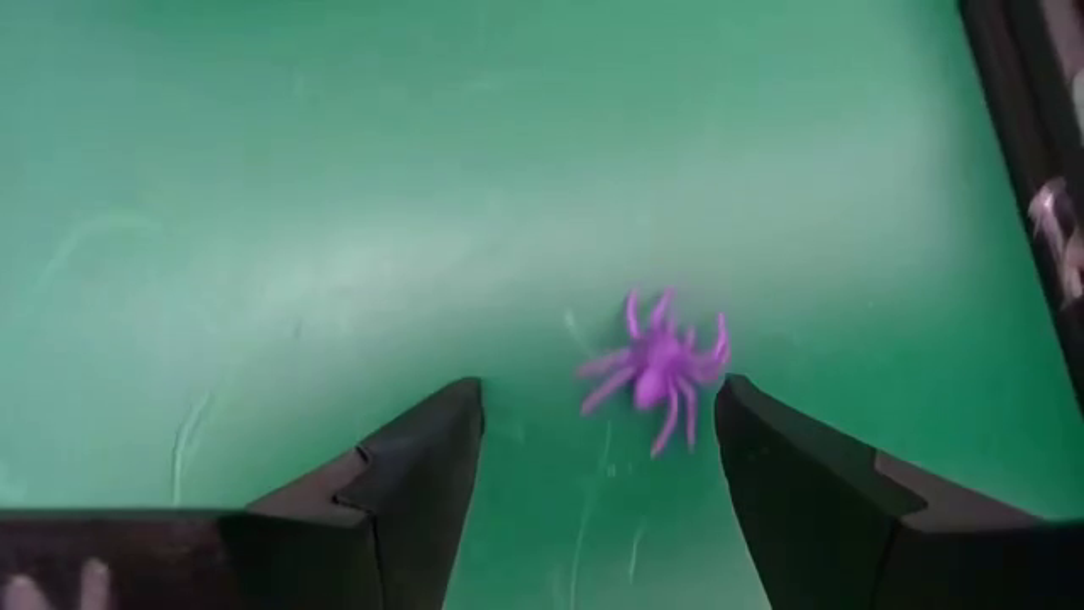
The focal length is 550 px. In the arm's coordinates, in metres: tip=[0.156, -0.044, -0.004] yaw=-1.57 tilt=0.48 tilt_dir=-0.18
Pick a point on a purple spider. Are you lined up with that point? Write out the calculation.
Purple spider: pixel (659, 360)
Spot straight below the gripper: (596, 400)
Gap right in the image: about 0.013 m
Gap up in the image: about 0.008 m
Image right, in the arm's axes = (cos(yaw), sin(yaw)) = (cos(-1.57), sin(-1.57)) = (0.001, -1.000)
Image up, in the arm's axes = (-sin(yaw), cos(yaw)) = (1.000, 0.001)
Move = gap right * image right + gap up * image up = 0.013 * (0.001, -1.000) + 0.008 * (1.000, 0.001) = (0.008, -0.013) m
Goal = tip + move = (0.156, -0.044) + (0.008, -0.013) = (0.164, -0.057) m
Distance to move = sqrt(0.008^2 + (-0.013)^2) = 0.015 m
Lined up (within 0.02 m)? 0.015 < 0.02, so yes
